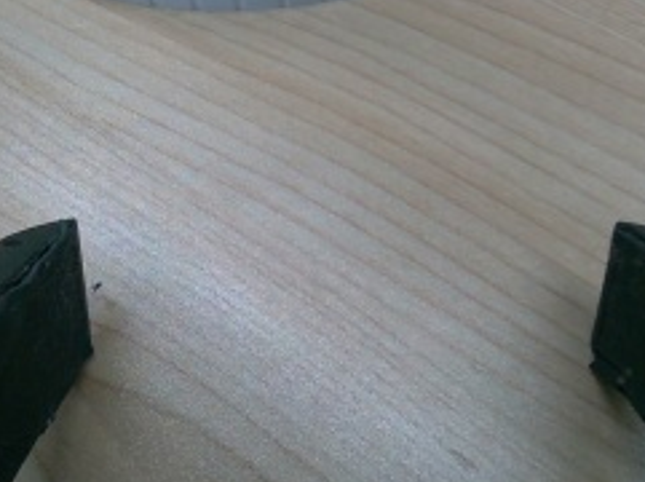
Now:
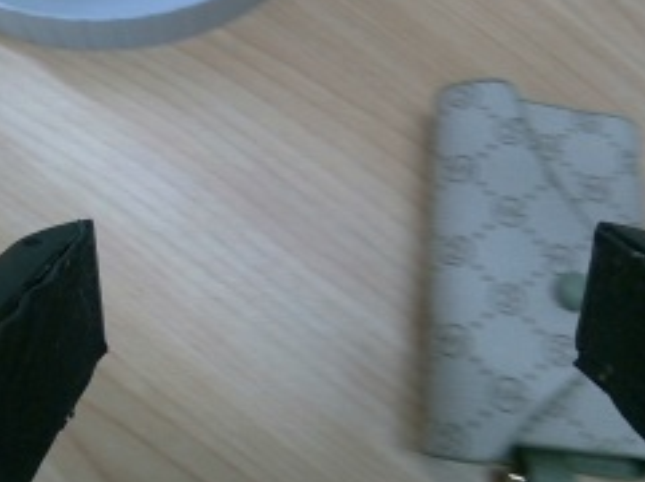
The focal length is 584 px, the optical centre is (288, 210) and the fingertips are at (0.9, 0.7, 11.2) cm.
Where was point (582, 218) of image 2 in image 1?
out of view
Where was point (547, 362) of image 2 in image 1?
out of view
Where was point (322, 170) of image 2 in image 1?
[607, 156]
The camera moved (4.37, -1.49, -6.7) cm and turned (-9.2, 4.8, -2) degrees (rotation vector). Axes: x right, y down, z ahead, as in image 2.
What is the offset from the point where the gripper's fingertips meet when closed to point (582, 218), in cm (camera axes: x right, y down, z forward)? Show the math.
Same point in image 1: out of view, so can't triangulate
Depth by eye ≈ 16.0 cm
Right of the camera = (x − centre x) × depth ÷ focal length = (582 − 288) × 16.0 ÷ 584 = 8.1 cm
Down from the camera = (y − centre y) × depth ÷ focal length = (218 − 210) × 16.0 ÷ 584 = 0.2 cm
Offset = (right, down, depth) − fingertips = (8.1, 0.2, 16.0) − (0.9, 0.7, 11.2) = (7.2, -0.5, 4.8) cm
Between the fingers? no
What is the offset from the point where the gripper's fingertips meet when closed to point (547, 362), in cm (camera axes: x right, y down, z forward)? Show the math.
Same point in image 1: out of view, so can't triangulate
Depth by eye ≈ 14.5 cm
Right of the camera = (x − centre x) × depth ÷ focal length = (547 − 288) × 14.5 ÷ 584 = 6.4 cm
Down from the camera = (y − centre y) × depth ÷ focal length = (362 − 210) × 14.5 ÷ 584 = 3.8 cm
Offset = (right, down, depth) − fingertips = (6.4, 3.8, 14.5) − (0.9, 0.7, 11.2) = (5.5, 3.1, 3.3) cm
Between the fingers? no
